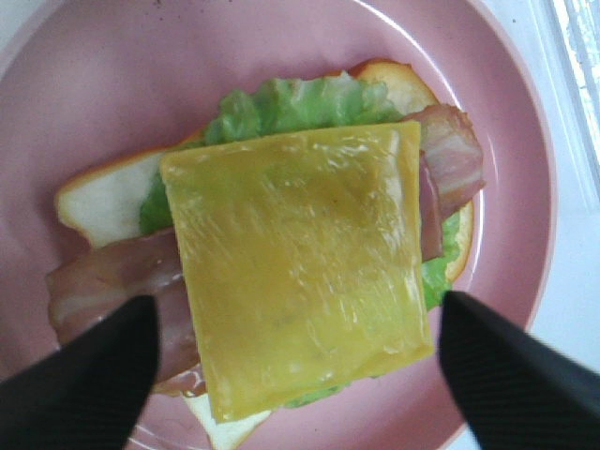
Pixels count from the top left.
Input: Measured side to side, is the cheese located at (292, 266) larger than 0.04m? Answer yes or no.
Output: Yes
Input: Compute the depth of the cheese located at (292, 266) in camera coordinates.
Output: 133mm
